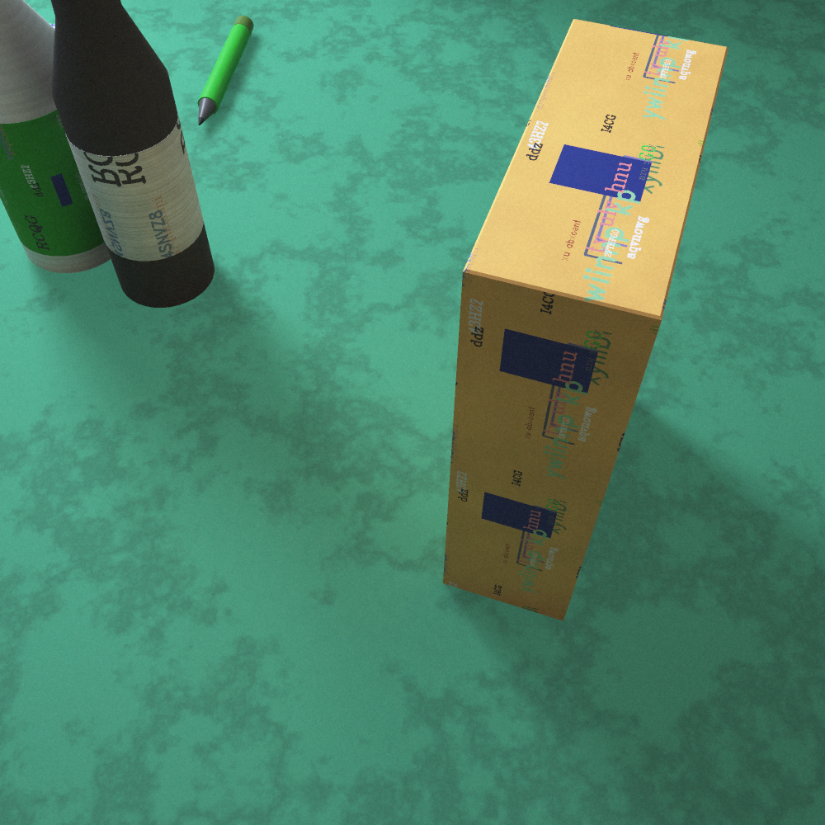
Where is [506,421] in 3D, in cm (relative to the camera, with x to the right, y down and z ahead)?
(3.5, 0.3, 33.4)

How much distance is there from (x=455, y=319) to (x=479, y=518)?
197 mm

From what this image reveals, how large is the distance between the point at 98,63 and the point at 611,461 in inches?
12.32

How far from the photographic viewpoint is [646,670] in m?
0.430

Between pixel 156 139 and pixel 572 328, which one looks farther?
pixel 156 139

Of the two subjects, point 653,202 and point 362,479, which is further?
point 362,479

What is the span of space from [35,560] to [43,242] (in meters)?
0.210

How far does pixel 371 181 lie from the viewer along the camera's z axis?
25.20 inches

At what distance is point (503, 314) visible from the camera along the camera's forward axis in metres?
0.291

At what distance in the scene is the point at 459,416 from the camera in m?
0.341

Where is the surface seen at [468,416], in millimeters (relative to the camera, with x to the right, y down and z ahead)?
(21, 1, 339)

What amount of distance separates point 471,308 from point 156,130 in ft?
0.866

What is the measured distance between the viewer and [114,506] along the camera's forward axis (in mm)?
483

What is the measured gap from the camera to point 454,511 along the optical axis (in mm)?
396

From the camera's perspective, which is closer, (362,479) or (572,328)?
(572,328)

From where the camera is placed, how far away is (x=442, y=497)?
48.6 centimetres

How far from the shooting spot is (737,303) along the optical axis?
0.571 m
